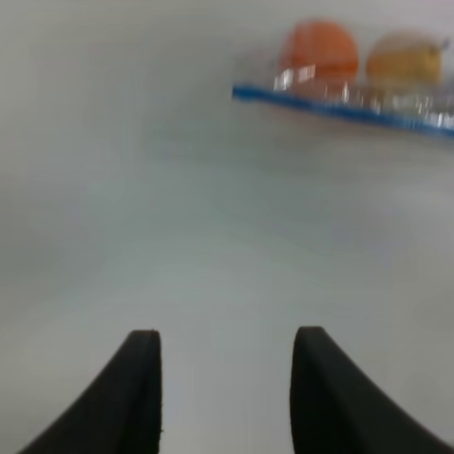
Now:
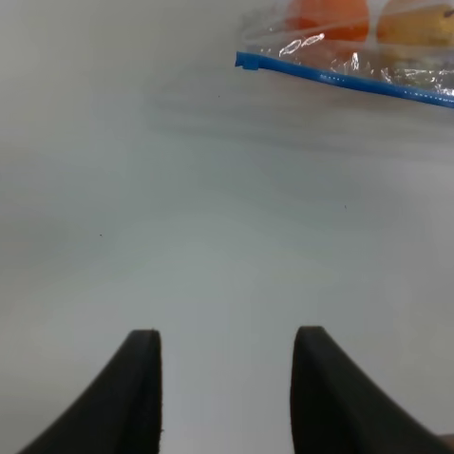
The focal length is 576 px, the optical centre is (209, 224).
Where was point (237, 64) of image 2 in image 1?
[233, 96]
